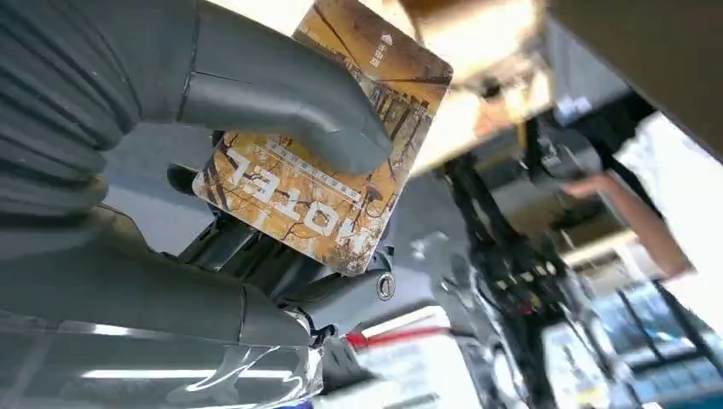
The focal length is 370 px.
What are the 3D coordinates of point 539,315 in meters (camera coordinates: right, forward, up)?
(0.910, 1.881, -0.557)

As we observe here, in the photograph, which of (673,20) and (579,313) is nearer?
(673,20)

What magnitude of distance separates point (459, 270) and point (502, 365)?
498mm

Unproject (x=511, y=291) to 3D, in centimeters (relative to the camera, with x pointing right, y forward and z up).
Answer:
(77.9, 190.8, -43.9)

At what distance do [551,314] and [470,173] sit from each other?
0.907m

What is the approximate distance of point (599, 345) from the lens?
1.855 m

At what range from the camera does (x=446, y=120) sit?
1.591 feet

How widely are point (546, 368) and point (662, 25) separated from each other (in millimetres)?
1829

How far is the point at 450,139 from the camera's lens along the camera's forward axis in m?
0.531

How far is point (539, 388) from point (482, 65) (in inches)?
70.57

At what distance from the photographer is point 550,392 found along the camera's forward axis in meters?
1.672

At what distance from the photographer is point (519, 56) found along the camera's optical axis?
40.3cm

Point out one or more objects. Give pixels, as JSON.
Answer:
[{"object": "brown printed hotel card", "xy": [290, 189]}]

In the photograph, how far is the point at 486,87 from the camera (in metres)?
0.436

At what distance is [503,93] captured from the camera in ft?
1.494

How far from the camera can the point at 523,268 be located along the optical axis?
200.0cm
